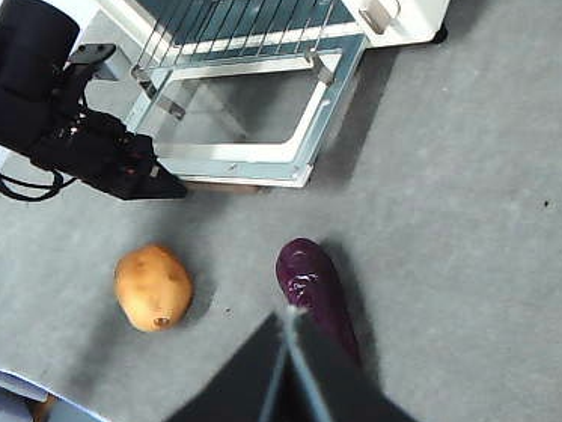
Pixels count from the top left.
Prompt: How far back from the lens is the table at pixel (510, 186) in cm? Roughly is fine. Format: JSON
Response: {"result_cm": 50}

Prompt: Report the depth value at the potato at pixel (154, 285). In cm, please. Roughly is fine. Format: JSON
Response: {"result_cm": 59}

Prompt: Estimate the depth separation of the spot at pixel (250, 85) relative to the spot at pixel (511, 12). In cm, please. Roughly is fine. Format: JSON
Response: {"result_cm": 16}

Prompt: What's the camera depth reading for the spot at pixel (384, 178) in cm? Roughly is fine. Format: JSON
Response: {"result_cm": 57}

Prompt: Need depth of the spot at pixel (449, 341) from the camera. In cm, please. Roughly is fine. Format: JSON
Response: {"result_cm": 47}

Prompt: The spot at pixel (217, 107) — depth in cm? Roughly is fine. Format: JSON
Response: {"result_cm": 75}

